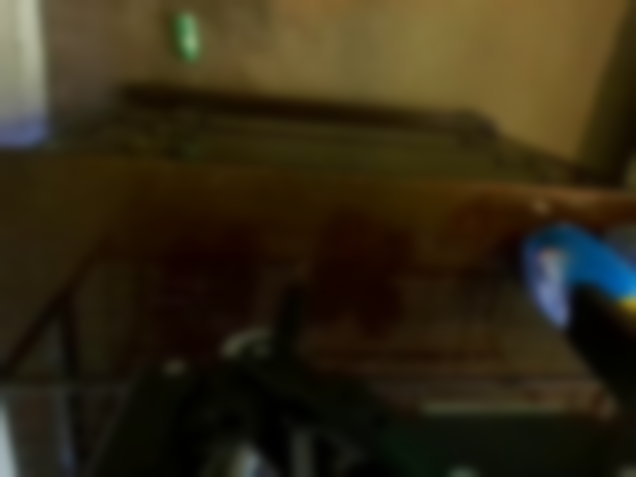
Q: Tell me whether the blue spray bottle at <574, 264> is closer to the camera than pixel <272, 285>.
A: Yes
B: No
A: A
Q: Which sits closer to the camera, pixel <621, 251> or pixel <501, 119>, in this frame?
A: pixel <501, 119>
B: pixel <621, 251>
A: B
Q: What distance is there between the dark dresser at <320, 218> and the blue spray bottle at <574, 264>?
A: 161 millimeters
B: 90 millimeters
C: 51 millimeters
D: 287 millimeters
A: D
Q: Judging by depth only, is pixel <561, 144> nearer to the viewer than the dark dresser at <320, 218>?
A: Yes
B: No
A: B
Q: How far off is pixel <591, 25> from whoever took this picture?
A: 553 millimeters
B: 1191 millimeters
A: B
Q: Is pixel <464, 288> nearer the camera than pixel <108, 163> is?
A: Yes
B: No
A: B
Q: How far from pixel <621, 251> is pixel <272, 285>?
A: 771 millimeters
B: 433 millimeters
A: B
